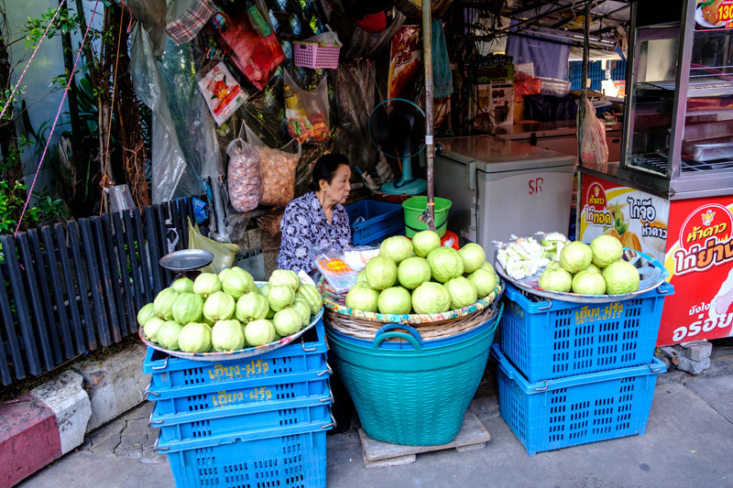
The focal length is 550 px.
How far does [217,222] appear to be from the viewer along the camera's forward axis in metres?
4.10

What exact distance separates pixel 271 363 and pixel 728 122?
3.22 meters

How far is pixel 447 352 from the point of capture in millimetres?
2586

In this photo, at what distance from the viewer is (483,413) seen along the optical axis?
3.33m

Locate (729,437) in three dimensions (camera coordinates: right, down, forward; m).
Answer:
(2.01, 1.07, 3.02)

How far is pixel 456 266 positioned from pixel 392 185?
2581 mm

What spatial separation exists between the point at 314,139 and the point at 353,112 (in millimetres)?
935

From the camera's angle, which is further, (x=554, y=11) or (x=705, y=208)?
(x=554, y=11)

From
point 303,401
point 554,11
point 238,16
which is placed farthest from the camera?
point 554,11

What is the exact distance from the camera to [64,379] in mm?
3180

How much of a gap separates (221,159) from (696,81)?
10.4 feet

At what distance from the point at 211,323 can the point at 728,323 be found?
135 inches

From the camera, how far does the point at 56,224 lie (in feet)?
10.2

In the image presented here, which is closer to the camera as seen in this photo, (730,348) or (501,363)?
(501,363)

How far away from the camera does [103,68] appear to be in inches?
144

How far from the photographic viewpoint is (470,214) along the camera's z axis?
4.93m

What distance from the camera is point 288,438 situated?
8.35 feet

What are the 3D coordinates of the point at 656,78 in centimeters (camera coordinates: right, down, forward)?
(185, -106, 348)

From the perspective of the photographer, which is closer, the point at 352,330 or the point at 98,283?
the point at 352,330

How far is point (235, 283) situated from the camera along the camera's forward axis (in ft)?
8.20

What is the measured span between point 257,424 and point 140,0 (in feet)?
8.32

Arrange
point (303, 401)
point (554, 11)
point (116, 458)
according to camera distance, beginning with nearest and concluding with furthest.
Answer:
point (303, 401) → point (116, 458) → point (554, 11)

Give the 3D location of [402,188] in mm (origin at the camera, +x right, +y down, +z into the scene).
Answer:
(335, -517, 5039)
